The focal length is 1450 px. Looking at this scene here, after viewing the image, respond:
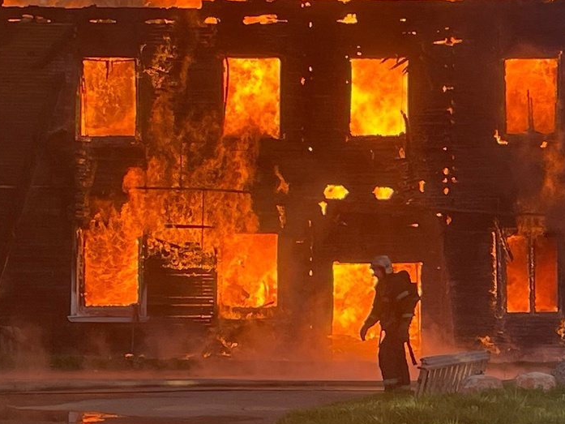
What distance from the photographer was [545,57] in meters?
30.9

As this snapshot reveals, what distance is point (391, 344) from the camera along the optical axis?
1928cm

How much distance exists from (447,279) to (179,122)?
657 cm

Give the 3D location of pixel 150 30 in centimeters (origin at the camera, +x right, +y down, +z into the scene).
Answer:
(-280, -384, 3064)

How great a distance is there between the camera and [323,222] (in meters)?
30.9

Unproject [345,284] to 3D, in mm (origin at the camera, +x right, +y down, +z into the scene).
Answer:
(1382, 1592, 31735)

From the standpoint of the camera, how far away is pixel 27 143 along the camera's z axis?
3070cm

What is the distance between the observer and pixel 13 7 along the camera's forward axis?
30.7 metres

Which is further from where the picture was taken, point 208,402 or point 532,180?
point 532,180

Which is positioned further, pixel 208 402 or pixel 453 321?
pixel 453 321

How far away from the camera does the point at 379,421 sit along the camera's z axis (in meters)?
14.8

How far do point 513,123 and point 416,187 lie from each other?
261 cm

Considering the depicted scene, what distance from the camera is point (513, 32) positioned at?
3085 centimetres

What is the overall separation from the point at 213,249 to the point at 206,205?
948mm

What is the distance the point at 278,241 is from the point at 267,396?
27.6 ft

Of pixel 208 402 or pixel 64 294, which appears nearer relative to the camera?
pixel 208 402

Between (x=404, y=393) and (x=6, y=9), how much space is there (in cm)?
1544

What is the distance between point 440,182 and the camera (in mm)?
30734

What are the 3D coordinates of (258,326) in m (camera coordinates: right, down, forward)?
(-0.50, 2.42, 30.83)

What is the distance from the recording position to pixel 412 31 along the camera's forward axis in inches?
1213

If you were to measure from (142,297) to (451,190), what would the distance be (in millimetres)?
6905
